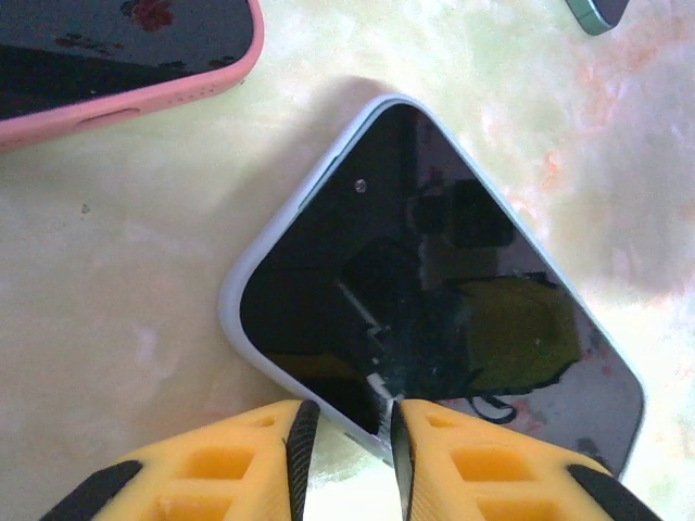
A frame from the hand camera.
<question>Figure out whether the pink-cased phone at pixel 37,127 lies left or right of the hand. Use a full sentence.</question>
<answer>To line up with the pink-cased phone at pixel 37,127, the gripper must shift left.</answer>
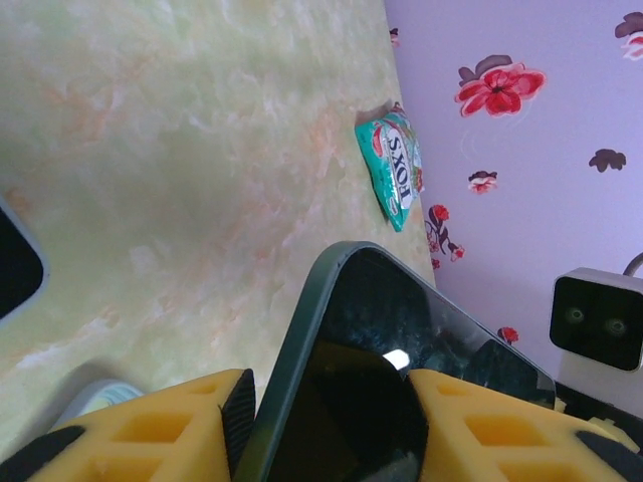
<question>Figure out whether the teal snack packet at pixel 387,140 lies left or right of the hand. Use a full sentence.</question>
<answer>To line up with the teal snack packet at pixel 387,140, the gripper must shift right.</answer>
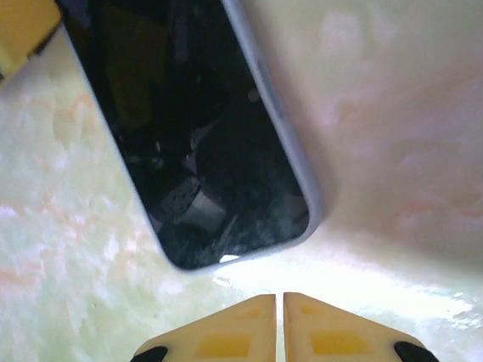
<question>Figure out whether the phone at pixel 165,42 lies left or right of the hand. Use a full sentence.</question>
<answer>To line up with the phone at pixel 165,42, the gripper must shift left.</answer>
